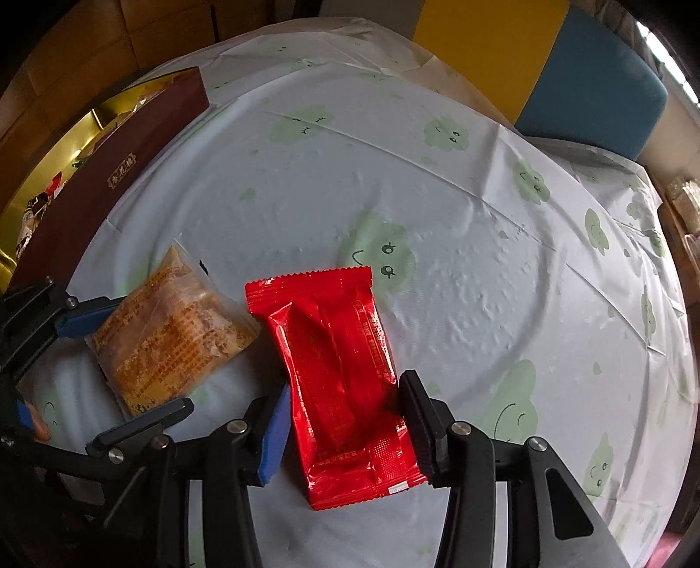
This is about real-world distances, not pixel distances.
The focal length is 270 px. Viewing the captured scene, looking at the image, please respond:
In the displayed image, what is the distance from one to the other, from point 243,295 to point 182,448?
8.7cm

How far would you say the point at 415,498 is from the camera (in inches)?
4.20

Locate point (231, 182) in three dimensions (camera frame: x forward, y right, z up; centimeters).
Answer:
(16.4, -8.2, 8.7)

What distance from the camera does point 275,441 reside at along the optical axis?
79 mm

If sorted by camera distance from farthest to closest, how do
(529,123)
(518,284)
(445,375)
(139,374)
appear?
(529,123) → (518,284) → (445,375) → (139,374)

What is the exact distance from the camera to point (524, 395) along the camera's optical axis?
0.13 metres

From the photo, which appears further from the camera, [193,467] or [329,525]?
[329,525]

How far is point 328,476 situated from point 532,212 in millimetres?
243

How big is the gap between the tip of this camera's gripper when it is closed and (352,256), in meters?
0.07

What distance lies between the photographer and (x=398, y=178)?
0.18 meters

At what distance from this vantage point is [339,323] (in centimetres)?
11.9

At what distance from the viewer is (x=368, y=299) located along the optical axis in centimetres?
12.7

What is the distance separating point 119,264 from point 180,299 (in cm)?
8.2

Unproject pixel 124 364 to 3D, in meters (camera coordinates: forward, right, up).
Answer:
(0.093, -0.106, -0.028)

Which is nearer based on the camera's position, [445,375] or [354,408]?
[354,408]

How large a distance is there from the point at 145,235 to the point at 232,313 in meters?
0.10

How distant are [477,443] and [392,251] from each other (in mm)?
116

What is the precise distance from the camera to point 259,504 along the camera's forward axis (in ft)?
0.33

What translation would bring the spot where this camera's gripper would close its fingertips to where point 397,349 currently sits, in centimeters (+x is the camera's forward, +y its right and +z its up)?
(0.6, 2.5, 1.4)

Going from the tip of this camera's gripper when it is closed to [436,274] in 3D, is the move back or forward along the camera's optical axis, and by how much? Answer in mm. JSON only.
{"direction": "forward", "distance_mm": 24}

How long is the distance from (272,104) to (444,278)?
0.23 meters

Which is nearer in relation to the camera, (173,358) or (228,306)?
(173,358)

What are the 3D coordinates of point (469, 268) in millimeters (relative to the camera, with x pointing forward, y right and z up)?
(157, 76, 23)

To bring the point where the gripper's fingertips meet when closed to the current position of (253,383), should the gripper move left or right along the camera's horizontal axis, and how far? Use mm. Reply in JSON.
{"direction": "left", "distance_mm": 47}

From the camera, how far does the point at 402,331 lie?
13.9 cm

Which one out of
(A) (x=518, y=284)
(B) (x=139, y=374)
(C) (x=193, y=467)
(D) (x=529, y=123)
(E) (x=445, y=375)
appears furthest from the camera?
(D) (x=529, y=123)

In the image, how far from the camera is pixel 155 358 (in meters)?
0.10
